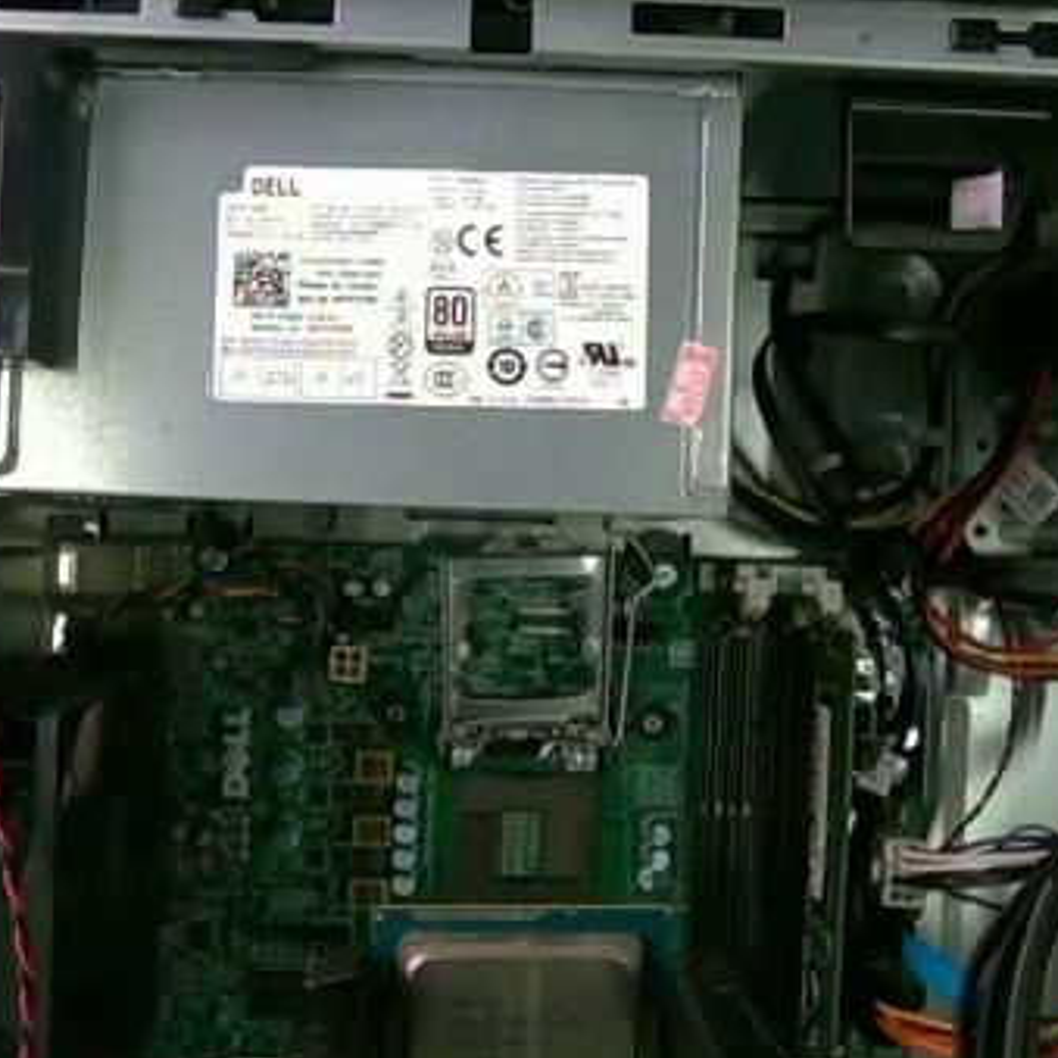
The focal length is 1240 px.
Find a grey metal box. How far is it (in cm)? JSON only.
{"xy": [129, 419], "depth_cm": 22.1}
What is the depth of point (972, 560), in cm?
35.3
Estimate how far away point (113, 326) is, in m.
0.22
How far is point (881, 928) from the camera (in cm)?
33.8
